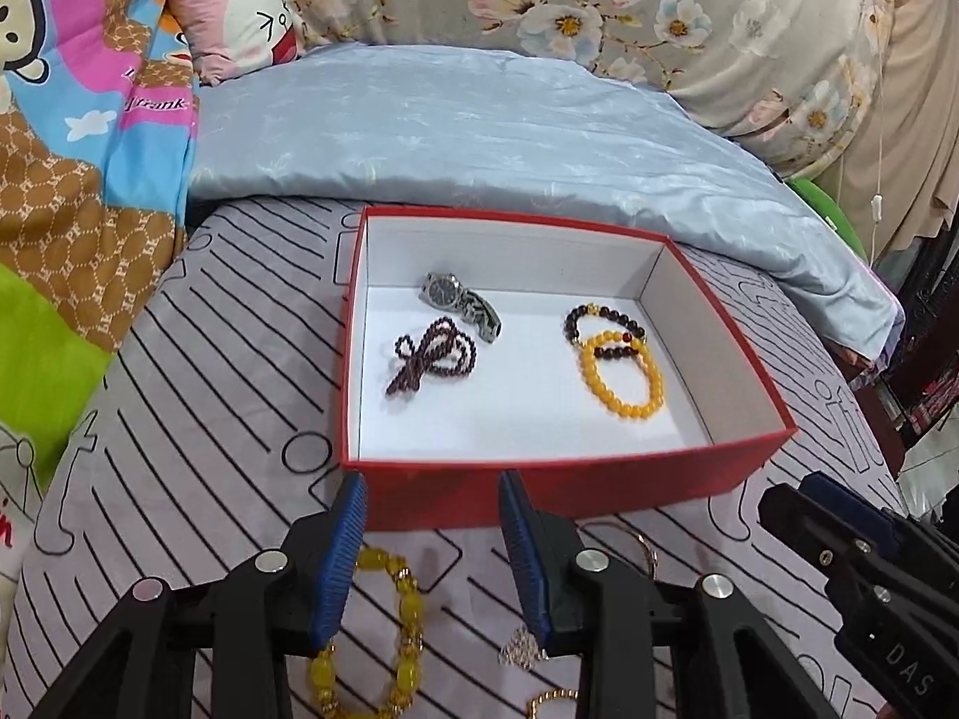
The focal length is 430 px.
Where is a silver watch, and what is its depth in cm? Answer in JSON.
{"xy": [462, 302], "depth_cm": 28.8}
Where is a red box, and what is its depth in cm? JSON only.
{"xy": [570, 484], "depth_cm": 16.2}
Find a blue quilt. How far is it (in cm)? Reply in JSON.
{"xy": [465, 131], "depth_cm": 46.7}
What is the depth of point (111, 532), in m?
0.161
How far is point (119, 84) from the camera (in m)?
0.326
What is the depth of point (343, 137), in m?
0.414
